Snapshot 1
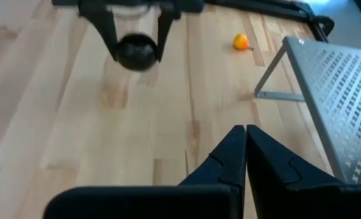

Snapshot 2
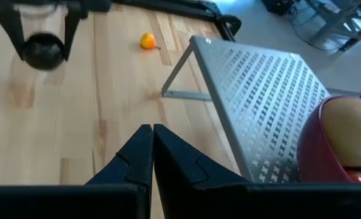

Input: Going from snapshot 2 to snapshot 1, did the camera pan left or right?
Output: left
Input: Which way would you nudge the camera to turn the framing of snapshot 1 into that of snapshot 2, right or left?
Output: right
